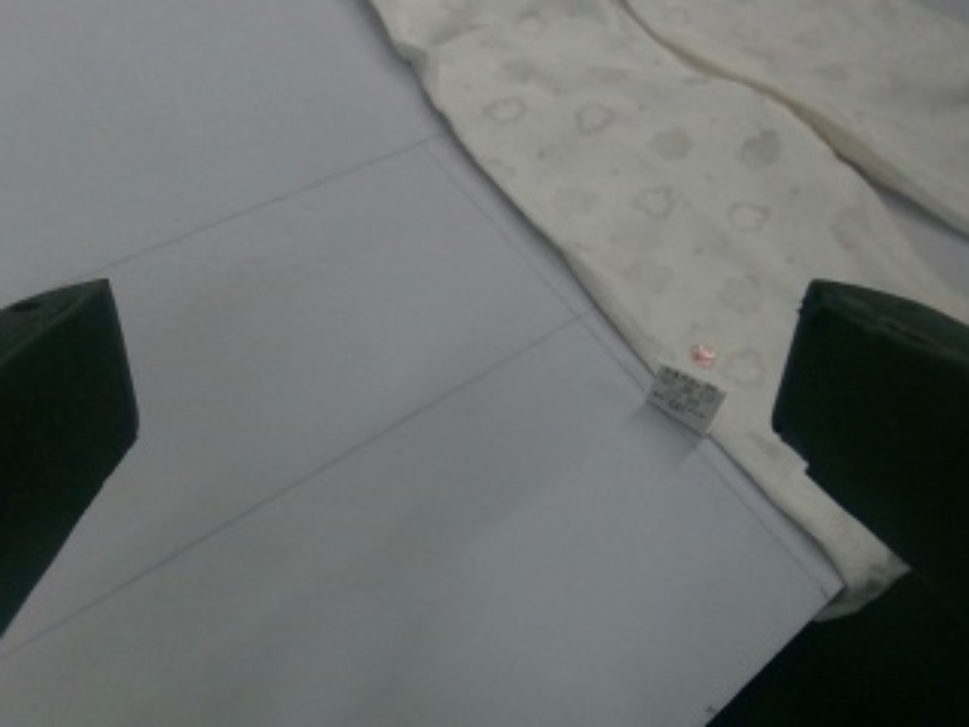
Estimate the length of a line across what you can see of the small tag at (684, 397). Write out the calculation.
Actual size ≈ 1.8 cm
Edge pixels: (655, 383), (712, 411)
Apparent size = √((712 - 655)² + (411 - 383)²) = 64 px
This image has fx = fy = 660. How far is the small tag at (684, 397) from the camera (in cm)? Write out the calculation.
Depth = focal length · actual size / apparent size = 660 · 1.8 / 64 = 18.6 cm
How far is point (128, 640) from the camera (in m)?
0.154
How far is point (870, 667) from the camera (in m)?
0.171
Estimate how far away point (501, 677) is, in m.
0.160
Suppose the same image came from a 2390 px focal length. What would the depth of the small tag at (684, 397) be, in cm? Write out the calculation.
Depth = focal length · actual size / apparent size = 2390 · 1.8 / 64 = 67.2 cm
